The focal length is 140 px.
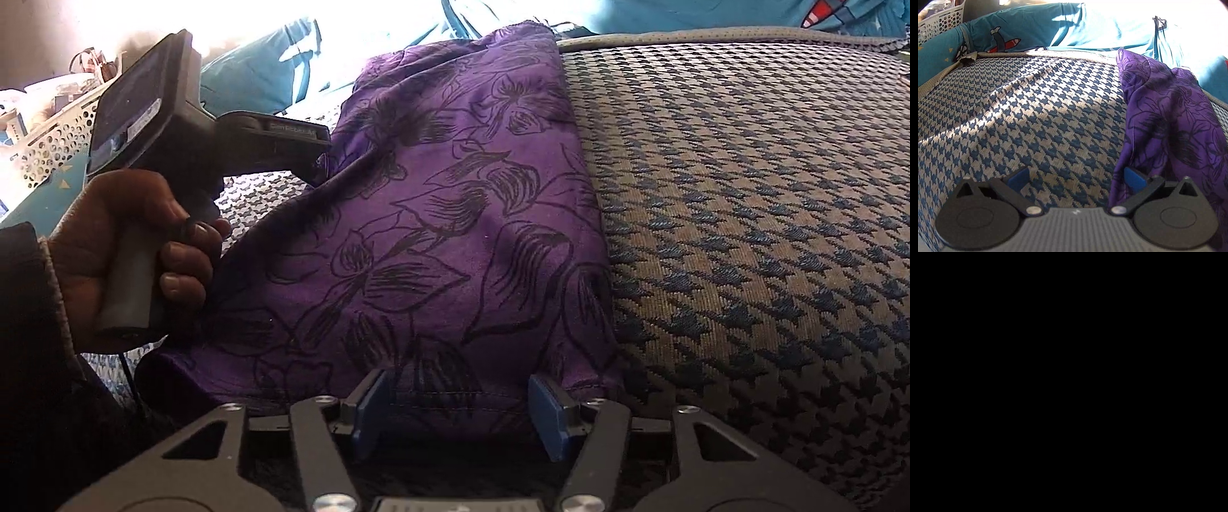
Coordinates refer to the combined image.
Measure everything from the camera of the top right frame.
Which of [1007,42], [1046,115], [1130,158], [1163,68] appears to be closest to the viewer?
[1130,158]

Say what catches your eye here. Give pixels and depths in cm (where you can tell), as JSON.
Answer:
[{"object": "white perforated basket", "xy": [939, 21]}, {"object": "bare mat", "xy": [1015, 116], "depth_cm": 21.1}]

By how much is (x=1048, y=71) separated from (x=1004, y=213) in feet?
0.975

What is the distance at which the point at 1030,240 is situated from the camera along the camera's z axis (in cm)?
4.3

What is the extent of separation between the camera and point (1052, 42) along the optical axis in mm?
371

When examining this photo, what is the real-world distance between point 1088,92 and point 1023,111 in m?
0.120

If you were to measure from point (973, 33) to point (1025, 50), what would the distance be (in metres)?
0.288

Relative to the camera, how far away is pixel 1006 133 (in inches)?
7.48

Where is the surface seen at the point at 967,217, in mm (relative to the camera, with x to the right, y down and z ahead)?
(-52, 40, 45)

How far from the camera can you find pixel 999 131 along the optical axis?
0.621 ft

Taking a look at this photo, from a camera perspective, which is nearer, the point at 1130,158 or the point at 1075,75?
the point at 1130,158

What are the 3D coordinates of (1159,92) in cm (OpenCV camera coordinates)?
(12.3, -6.0, 18.2)

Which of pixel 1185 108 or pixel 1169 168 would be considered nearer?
pixel 1169 168

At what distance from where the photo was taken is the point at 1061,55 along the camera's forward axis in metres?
0.354

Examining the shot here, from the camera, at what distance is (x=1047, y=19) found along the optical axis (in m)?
0.329

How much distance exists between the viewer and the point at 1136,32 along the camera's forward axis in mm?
305

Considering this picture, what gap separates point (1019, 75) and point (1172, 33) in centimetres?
44.0

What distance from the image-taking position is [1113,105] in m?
0.239
